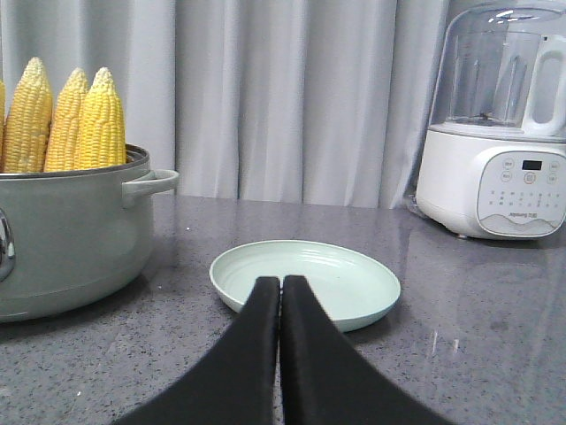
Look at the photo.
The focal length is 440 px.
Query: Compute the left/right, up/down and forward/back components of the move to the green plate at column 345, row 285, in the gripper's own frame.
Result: right 7.3 cm / down 19.2 cm / forward 31.3 cm
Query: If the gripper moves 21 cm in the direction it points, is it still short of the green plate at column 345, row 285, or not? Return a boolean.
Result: true
